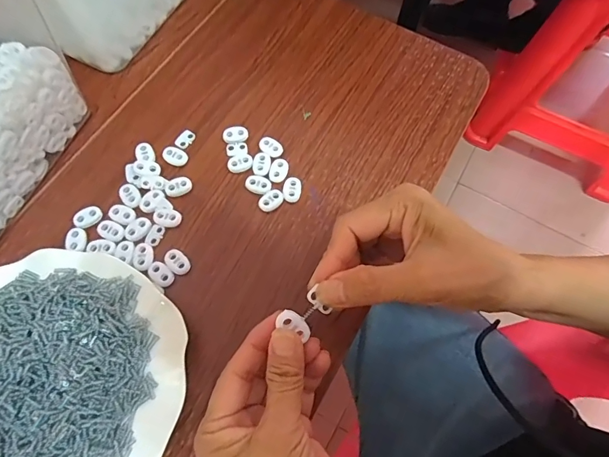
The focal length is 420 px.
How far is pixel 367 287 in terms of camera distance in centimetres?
23.0

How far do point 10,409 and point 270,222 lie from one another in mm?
220

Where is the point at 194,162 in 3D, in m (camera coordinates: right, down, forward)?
(-0.099, -0.059, 0.371)

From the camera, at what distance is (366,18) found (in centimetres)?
44.4

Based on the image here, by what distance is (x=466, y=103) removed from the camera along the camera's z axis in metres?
0.409

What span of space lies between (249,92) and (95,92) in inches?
5.76

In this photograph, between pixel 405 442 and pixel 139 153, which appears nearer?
pixel 139 153

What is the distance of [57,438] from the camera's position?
27.0 centimetres

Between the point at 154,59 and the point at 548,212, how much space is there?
90.1 centimetres

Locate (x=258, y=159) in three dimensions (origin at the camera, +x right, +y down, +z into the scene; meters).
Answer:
(-0.041, -0.062, 0.370)

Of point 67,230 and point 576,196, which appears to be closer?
point 67,230

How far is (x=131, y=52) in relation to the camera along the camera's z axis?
411 millimetres

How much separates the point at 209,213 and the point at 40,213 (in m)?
0.143

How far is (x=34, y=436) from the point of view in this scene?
0.269 meters

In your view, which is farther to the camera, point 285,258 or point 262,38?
point 262,38

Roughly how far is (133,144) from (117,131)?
0.023 m

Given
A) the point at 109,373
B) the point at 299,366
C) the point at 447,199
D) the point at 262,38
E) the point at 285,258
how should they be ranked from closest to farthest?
the point at 299,366, the point at 109,373, the point at 285,258, the point at 262,38, the point at 447,199

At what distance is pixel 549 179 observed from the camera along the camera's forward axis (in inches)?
38.80

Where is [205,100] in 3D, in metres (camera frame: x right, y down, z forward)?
(-0.095, -0.122, 0.397)

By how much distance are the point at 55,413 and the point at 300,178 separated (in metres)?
0.250

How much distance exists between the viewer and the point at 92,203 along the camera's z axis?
35.4cm

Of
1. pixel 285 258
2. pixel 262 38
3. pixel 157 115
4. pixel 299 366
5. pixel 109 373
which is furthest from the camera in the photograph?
pixel 262 38

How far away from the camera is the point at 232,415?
234mm
